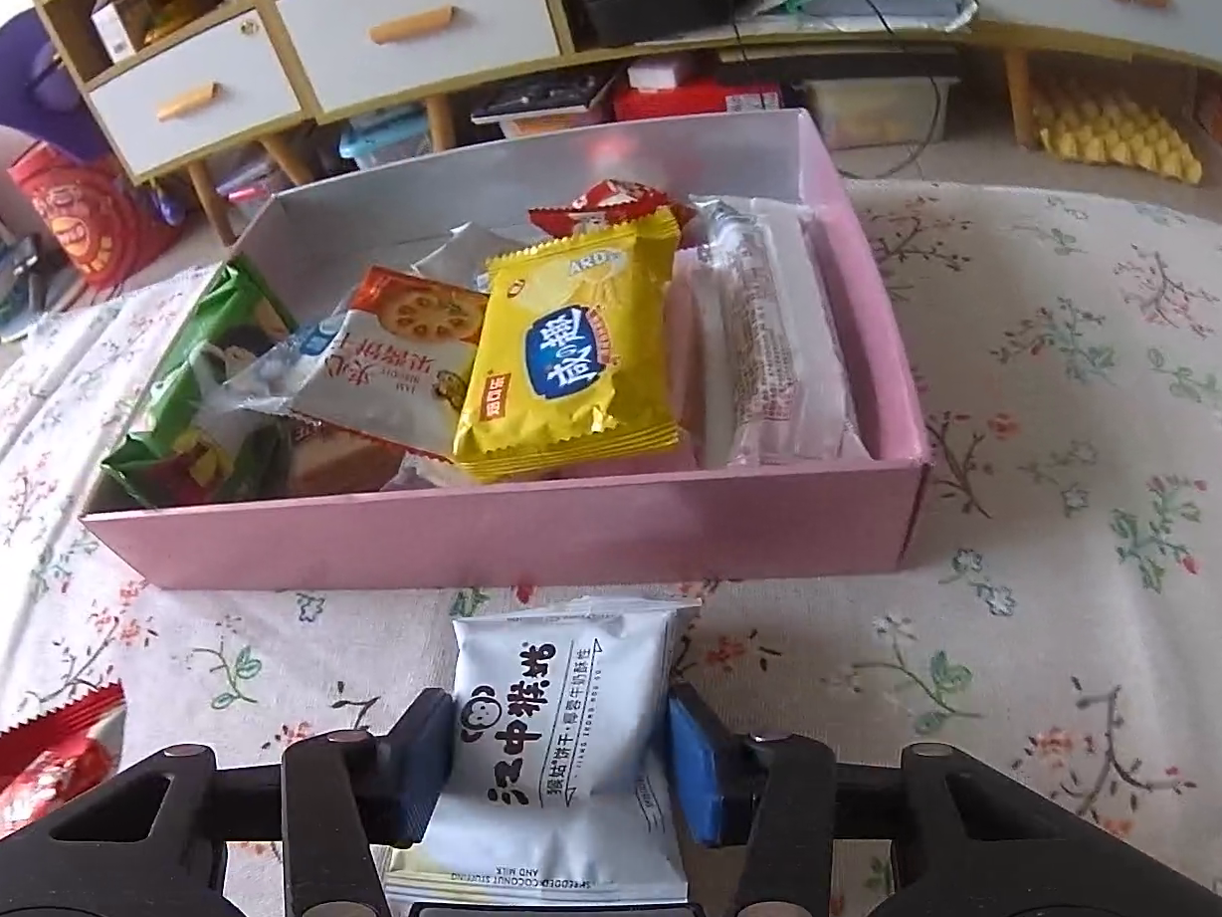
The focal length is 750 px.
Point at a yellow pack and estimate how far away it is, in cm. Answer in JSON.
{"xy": [570, 364], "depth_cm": 18.8}
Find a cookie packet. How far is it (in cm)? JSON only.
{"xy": [554, 809], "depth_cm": 11.6}
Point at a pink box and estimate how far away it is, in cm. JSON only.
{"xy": [825, 517], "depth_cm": 16.8}
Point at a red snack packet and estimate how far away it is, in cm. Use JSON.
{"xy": [57, 756], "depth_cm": 14.3}
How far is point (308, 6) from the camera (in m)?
0.773
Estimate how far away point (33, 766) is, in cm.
14.2
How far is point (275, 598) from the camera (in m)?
0.225
